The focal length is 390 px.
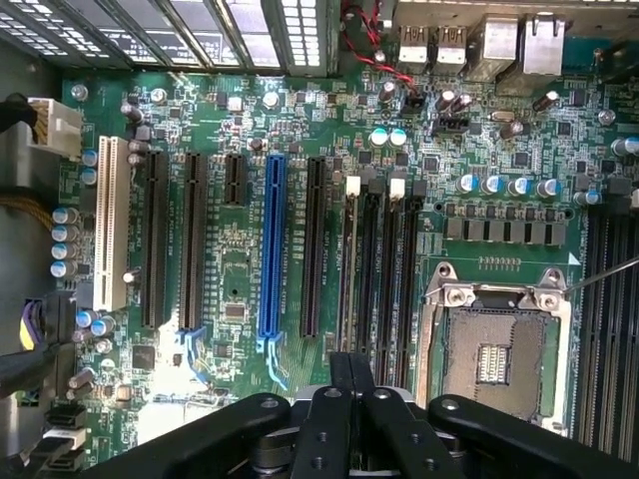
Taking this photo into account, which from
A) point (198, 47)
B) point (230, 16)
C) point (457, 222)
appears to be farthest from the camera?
point (457, 222)

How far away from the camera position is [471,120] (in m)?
0.199

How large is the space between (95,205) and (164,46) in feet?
0.280

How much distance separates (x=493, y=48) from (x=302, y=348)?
168 mm

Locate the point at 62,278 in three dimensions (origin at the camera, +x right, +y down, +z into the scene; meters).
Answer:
(-0.135, 0.018, 0.204)

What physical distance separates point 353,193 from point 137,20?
0.114m

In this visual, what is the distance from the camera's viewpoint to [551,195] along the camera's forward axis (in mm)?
191

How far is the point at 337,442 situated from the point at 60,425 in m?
0.191

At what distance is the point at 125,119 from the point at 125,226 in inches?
2.20

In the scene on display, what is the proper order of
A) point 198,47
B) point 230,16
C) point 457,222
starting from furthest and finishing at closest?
point 457,222
point 198,47
point 230,16

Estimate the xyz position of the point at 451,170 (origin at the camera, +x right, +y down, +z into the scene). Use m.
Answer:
(0.068, -0.038, 0.199)

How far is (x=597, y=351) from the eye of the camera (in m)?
0.200

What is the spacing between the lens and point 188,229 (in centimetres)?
20.0

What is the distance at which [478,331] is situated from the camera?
200 millimetres

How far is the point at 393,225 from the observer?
19.7 cm

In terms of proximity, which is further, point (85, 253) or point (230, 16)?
point (85, 253)

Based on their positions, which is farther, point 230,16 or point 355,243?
point 355,243

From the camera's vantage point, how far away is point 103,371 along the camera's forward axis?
208mm

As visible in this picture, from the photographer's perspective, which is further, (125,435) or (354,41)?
(125,435)

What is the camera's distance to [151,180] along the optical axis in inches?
7.74

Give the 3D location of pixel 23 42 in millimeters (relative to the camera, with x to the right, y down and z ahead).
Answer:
(-134, -91, 176)

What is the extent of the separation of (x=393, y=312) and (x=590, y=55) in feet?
0.523

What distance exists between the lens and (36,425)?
0.201 m
